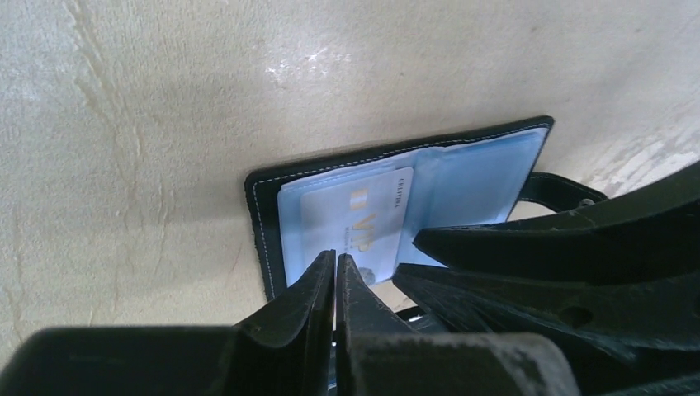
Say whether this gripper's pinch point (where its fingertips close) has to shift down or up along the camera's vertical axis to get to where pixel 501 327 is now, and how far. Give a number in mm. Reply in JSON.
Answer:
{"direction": "down", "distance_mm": 25}

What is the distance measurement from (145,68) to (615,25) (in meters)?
0.195

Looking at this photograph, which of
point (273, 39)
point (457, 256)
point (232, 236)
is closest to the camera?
point (273, 39)

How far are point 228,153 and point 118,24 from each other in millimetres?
49

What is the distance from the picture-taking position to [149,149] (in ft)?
0.384

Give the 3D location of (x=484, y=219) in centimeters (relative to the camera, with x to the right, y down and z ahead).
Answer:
(7.6, 1.1, 20.9)

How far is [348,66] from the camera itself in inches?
4.92

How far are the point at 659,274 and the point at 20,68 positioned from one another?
0.689 ft

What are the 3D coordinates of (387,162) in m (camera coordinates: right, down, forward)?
(0.014, -0.017, 0.155)

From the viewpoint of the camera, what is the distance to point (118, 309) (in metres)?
0.158

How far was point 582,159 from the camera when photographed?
0.229m

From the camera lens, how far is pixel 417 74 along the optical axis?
13.8cm

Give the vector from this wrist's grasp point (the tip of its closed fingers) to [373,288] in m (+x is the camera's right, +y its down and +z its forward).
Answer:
(0.020, 0.032, 0.082)

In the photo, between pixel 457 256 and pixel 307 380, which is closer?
pixel 307 380

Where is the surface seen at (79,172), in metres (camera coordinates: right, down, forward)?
(-0.089, -0.009, 0.113)

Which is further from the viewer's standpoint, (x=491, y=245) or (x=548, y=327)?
(x=491, y=245)

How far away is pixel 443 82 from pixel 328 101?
5.0cm

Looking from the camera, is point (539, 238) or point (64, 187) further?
point (539, 238)

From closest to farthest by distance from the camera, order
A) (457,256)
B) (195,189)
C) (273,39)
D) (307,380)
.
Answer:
(307,380) < (273,39) < (195,189) < (457,256)

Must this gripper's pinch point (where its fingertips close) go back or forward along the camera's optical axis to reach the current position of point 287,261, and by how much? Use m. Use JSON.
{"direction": "forward", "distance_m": 0.019}

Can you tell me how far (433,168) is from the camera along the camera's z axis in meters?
0.166

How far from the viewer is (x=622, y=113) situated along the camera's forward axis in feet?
0.692

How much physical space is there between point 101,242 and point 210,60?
0.082m

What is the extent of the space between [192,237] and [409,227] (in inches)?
4.17

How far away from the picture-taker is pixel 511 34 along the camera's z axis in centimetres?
14.2

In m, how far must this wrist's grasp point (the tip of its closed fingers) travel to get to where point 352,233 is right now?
0.029

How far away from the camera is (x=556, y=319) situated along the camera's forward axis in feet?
0.384
